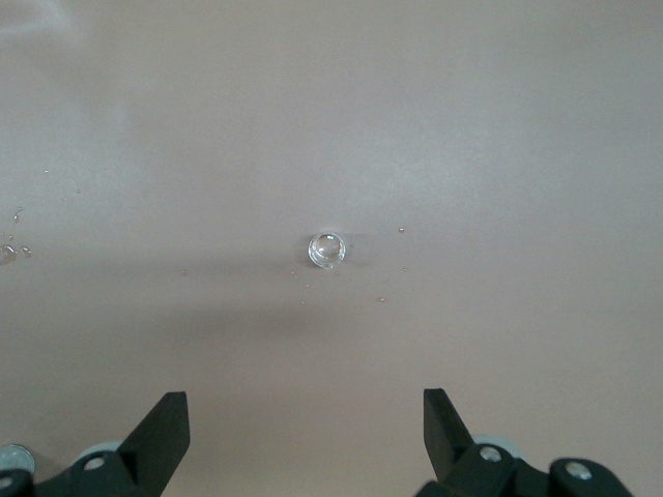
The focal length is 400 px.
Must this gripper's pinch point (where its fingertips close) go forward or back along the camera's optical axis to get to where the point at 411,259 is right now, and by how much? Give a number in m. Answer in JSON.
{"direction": "forward", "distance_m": 0.454}

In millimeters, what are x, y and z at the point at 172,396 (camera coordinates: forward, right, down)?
(160, -65, 59)

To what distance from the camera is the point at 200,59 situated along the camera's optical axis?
0.593m

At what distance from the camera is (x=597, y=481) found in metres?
0.091

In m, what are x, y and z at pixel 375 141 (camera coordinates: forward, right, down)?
(0.600, 0.062, -0.163)

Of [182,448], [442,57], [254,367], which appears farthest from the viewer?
[254,367]

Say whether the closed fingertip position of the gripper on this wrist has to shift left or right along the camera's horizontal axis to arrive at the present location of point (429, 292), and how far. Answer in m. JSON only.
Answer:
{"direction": "right", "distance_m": 0.159}

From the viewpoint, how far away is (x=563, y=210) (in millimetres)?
605

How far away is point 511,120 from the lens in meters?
0.592

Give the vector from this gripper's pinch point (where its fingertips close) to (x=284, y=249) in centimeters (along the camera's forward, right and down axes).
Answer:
(45.7, -6.6, -6.2)

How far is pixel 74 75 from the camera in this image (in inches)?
23.59

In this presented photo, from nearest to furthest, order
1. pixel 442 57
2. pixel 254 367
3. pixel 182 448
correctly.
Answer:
pixel 182 448 → pixel 442 57 → pixel 254 367

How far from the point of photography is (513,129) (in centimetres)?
59.4

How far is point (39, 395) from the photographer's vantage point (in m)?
0.656

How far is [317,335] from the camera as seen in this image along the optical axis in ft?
2.081

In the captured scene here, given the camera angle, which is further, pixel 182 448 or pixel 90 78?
pixel 90 78

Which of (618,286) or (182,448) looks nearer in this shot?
(182,448)

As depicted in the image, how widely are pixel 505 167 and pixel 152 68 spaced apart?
1.800 feet

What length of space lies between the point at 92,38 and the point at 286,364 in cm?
57.7

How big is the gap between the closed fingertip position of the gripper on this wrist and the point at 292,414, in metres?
0.532

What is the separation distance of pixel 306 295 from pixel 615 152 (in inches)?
20.25

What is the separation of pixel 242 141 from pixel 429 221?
0.307m

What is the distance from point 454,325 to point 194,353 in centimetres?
41.6

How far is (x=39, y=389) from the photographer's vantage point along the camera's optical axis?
0.656 metres

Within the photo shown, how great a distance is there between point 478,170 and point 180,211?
45.8 cm

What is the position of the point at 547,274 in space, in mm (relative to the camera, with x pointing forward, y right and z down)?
(616, 330, 38)
